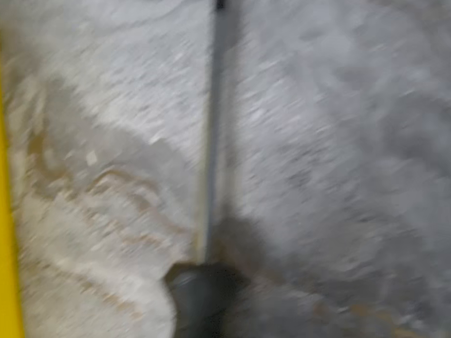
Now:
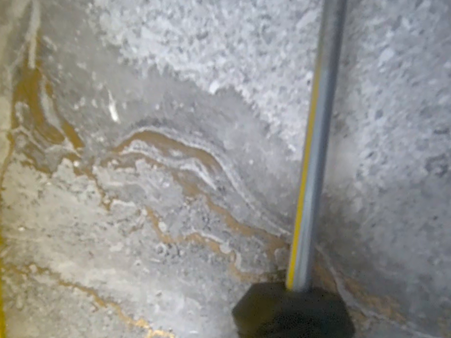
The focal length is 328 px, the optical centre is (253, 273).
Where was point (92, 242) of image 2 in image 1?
[79, 245]
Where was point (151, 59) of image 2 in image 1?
[114, 124]
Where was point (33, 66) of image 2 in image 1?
[39, 131]
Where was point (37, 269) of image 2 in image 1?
[43, 265]
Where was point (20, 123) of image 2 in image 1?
[31, 169]
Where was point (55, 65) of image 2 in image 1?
[54, 130]
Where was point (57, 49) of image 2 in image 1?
[55, 120]
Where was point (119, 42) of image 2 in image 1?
[93, 114]
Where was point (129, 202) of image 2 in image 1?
[103, 217]
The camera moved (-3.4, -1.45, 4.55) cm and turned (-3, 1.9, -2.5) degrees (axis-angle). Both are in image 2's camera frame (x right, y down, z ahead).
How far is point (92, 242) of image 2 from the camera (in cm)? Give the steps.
Same point in image 1: (79, 245)
Lens distortion: small
Without the rotation = (79, 245) rotated by (3, -1.9, 2.5) degrees = (65, 219)
Shift in x = 65 - 92 = -27 px
Pixels from centre = 65 - 253 = -188 px
Depth = (focal length · move right - pixels from centre · move ahead) / shift = (328 · (-3.4) - (-188) · 4.55) / (-27) = (-1115.2 - (-855.4)) / (-27) = -259.8 / (-27) = 9.6 cm
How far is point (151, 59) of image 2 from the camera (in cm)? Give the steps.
Same point in image 1: (114, 124)
Lens distortion: small, but non-square pixels can throw off triangulation
Depth ≈ 9.4 cm
